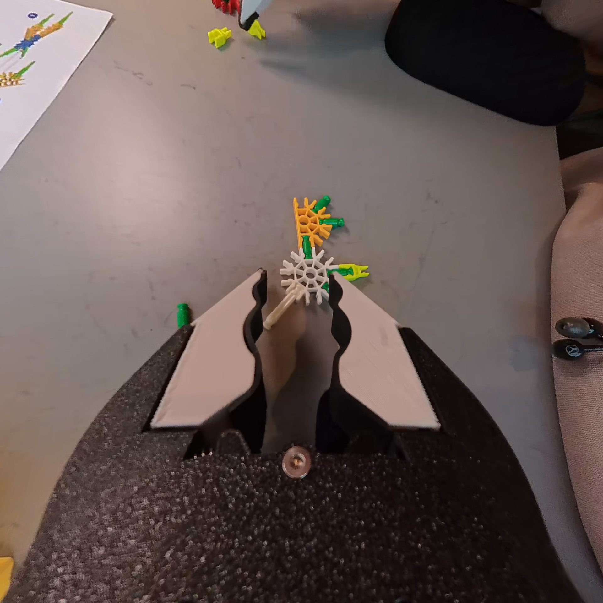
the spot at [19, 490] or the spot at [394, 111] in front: The spot at [19, 490].
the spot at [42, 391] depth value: 13.0 cm.
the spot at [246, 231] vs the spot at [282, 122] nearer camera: The spot at [246, 231].
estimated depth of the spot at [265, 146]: 19.1 cm.
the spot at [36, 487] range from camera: 11.9 cm.
